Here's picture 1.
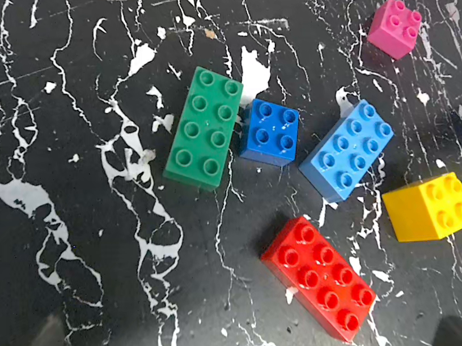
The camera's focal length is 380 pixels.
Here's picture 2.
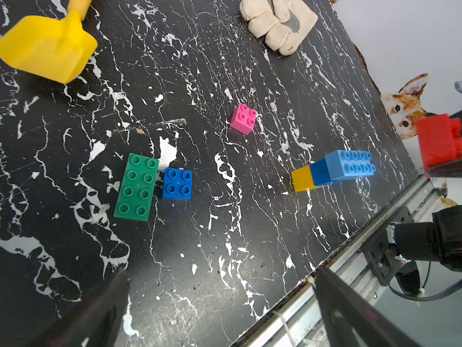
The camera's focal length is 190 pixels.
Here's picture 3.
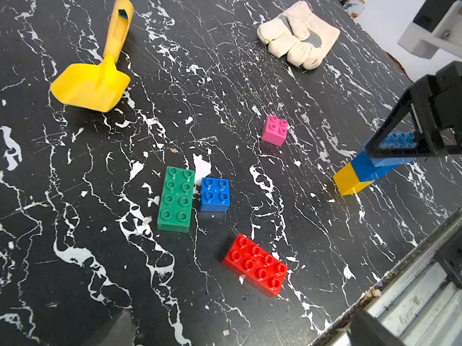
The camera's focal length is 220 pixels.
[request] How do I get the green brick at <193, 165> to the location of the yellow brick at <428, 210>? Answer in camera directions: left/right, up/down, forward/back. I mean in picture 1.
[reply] 5.6 inches to the right, then 1.1 inches down, then 0.8 inches forward
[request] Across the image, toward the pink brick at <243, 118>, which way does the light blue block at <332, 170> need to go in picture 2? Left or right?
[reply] Left
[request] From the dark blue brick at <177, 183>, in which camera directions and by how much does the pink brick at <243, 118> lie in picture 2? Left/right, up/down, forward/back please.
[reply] 3.2 inches to the right, then 3.3 inches up, then 2.5 inches forward
